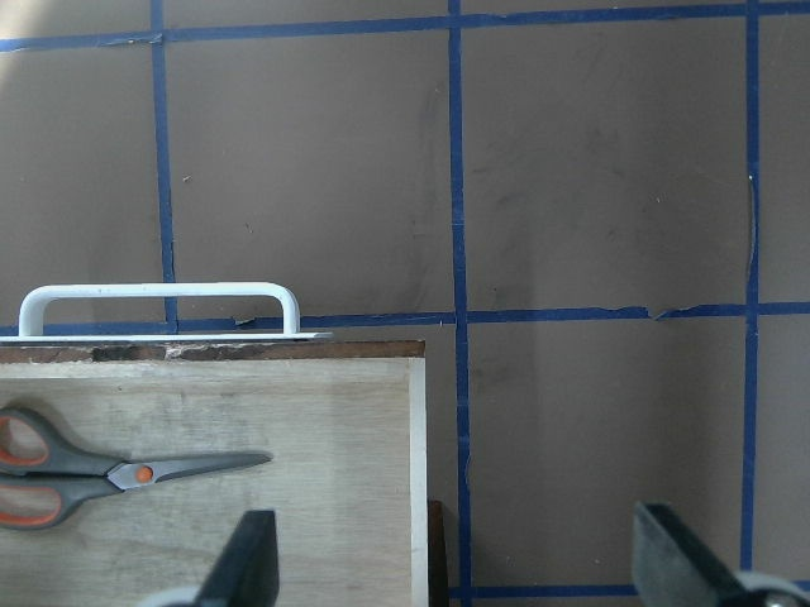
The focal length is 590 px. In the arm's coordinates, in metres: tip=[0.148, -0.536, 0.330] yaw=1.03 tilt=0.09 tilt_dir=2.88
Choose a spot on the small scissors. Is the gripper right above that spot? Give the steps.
Small scissors: pixel (52, 477)
Spot straight below the gripper: (436, 369)
Error right in the picture: about -0.247 m
Error up in the picture: about -0.049 m
Picture right, in the arm's axes = (cos(yaw), sin(yaw)) = (cos(1.03), sin(1.03)) = (0.515, 0.857)
Picture up, in the arm's axes = (-sin(yaw), cos(yaw)) = (-0.857, 0.515)
Move = error right * picture right + error up * picture up = -0.247 * (0.515, 0.857) + (-0.049) * (-0.857, 0.515) = (-0.085, -0.237) m
Goal = tip + move = (0.148, -0.536) + (-0.085, -0.237) = (0.063, -0.773) m
Length of the move = sqrt((-0.085)^2 + (-0.237)^2) = 0.252 m
Lined up (within 0.02 m)? 0.252 >= 0.02, so no
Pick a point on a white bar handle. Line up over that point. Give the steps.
White bar handle: pixel (32, 309)
Spot straight below the gripper: (436, 369)
Error right in the picture: about -0.239 m
Error up in the picture: about 0.058 m
Picture right, in the arm's axes = (cos(yaw), sin(yaw)) = (cos(1.03), sin(1.03)) = (0.515, 0.857)
Picture up, in the arm's axes = (-sin(yaw), cos(yaw)) = (-0.857, 0.515)
Move = error right * picture right + error up * picture up = -0.239 * (0.515, 0.857) + 0.058 * (-0.857, 0.515) = (-0.173, -0.175) m
Goal = tip + move = (0.148, -0.536) + (-0.173, -0.175) = (-0.025, -0.711) m
Length of the move = sqrt((-0.173)^2 + (-0.175)^2) = 0.246 m
Lined up before moving (within 0.02 m)? 0.246 >= 0.02, so no
